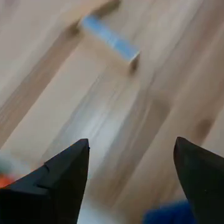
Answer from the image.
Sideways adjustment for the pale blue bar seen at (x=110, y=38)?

Left by 0.5in

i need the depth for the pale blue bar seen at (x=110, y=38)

About 8.2in

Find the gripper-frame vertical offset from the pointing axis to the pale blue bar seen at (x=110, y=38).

Up by 2.3in

